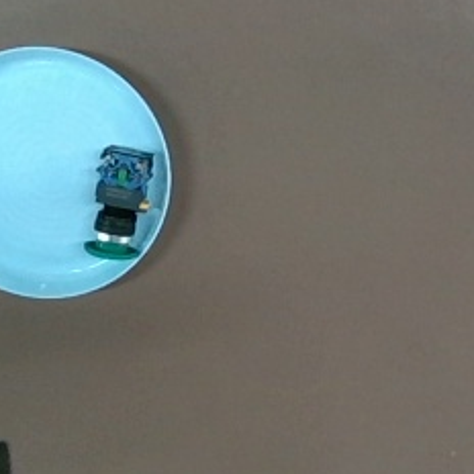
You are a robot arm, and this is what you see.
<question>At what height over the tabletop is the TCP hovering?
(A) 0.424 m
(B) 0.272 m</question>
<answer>A</answer>
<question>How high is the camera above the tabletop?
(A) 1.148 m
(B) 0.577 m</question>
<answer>B</answer>
